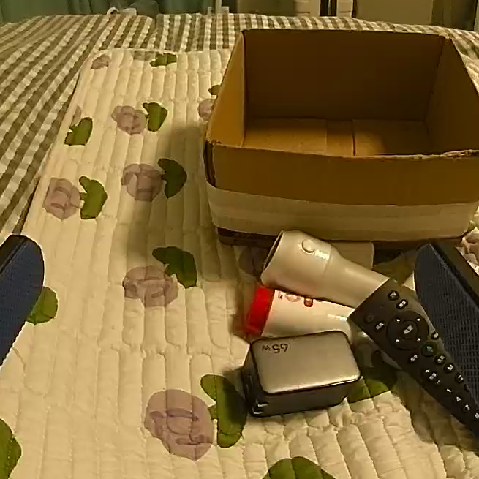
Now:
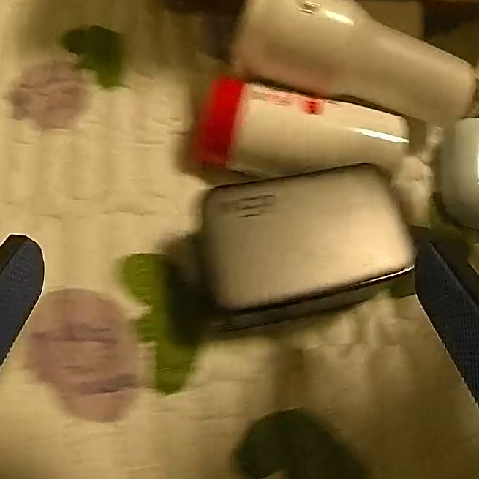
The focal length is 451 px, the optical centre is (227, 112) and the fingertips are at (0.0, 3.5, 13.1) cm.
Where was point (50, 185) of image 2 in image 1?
[154, 337]
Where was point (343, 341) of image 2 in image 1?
[323, 424]
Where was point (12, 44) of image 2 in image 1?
[119, 250]
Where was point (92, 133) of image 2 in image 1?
[178, 311]
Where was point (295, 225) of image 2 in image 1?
[299, 358]
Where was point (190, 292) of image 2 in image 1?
[239, 397]
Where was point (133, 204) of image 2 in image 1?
[205, 350]
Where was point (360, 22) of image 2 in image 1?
[334, 258]
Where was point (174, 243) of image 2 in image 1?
[229, 371]
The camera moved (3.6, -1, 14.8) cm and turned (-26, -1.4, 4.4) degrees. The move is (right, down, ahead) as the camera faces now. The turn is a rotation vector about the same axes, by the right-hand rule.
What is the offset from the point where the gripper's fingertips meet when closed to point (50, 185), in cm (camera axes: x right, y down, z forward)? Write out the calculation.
In image 1: (154, 337)
Lens distortion: large, but it mostly cancels out here
With the camera's turn undone = (154, 337) rotated by (26, 1.4, -4.4) degrees = (181, 120)
Disparity in x = 181 - 50 = 131 px
Pixels from centre = 181 - 227 = -46 px
Depth = (focal length * move right - pixels from centre * move ahead) / disparity = (451 * 3.6 - (-46) * 14.8) / 131 = (1623.6 - (-680.8)) / 131 = 2304.4 / 131 = 17.6 cm
Right of the camera ≈ -7.4 cm
Down from the camera ≈ 3.0 cm
From the fingertips = (right, down, depth) - fingertips = (-7.4, 3.0, 17.6) - (0.0, 3.5, 13.1) = (-7.4, -0.5, 4.5) cm
Would the fingertips close on that exact spot? no
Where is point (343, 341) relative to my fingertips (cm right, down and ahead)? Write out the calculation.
In image 1: (323, 424)
Lens distortion: too large to triangulate
Depth by eye ≈ 13.8 cm
Right of the camera ≈ 4.0 cm
Down from the camera ≈ 7.9 cm
From the fingertips = (right, down, depth) - fingertips = (4.0, 7.9, 13.8) - (0.0, 3.5, 13.1) = (4.0, 4.4, 0.7) cm
Would the fingertips close on that exact spot? no
